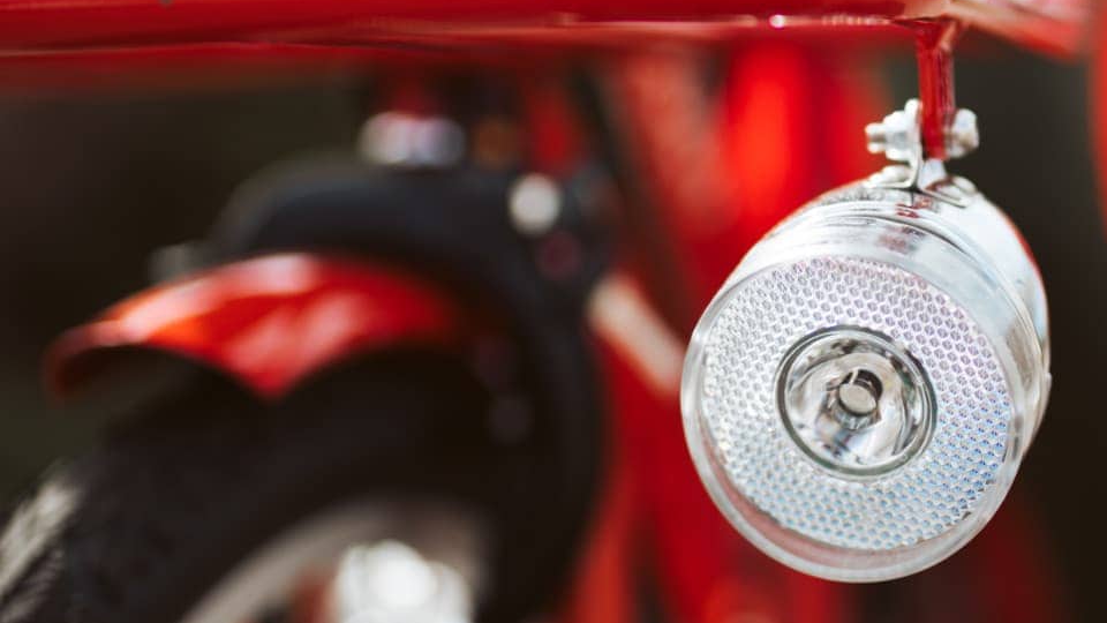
depth of the red front fender:
0.59 m.
pixel (35, 10) depth from viewpoint:
0.45 m.
measured distance pixel (186, 530) to the red front fender seen at (266, 320):
0.07 m.
measured depth of pixel (516, 564):
0.63 m.
